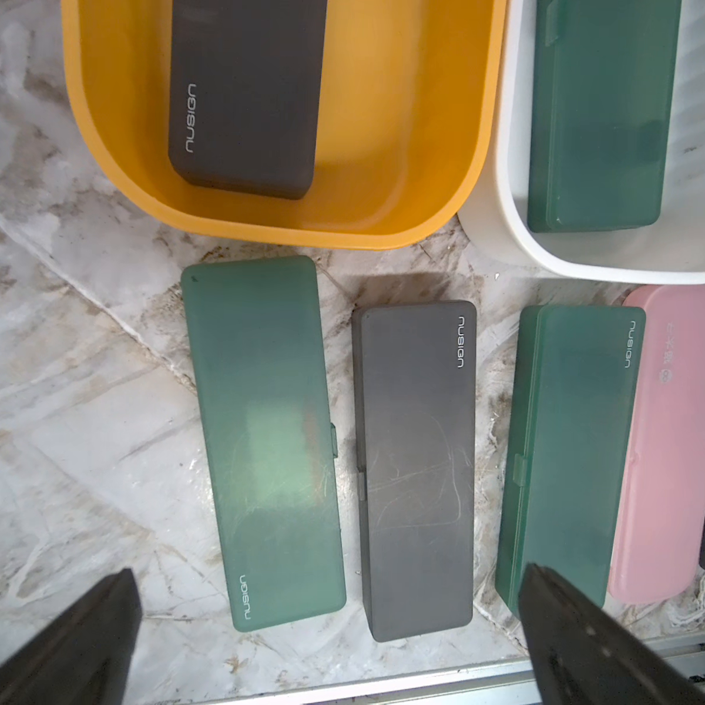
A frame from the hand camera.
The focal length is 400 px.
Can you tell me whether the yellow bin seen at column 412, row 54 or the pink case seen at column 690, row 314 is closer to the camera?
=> the yellow bin
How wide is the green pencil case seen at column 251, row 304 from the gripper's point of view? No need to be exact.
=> 7 centimetres
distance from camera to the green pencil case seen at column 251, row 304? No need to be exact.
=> 20 centimetres
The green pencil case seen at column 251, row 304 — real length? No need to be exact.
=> 19 centimetres
